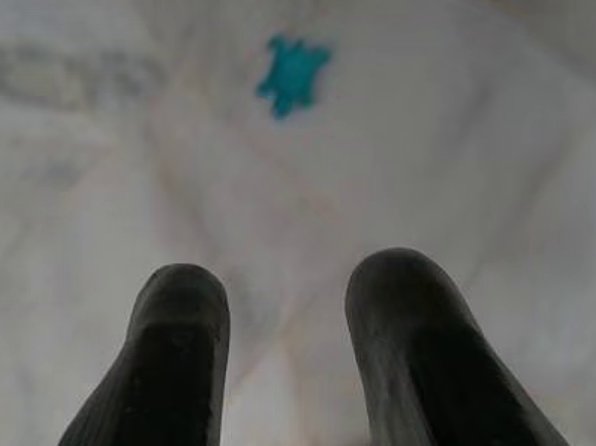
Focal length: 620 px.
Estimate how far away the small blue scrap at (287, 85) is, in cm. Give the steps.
Physical span ≈ 9.3 cm
Opposite edges: (277, 117), (302, 40)
Apparent span = √((302 − 277)² + (117 − 40)²) = 81 px
Distance = focal length × physical span / apparent span = 620 × 9.3 / 81 = 71.2 cm
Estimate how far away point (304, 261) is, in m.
0.674
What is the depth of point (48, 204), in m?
0.750
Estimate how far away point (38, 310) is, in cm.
73.8
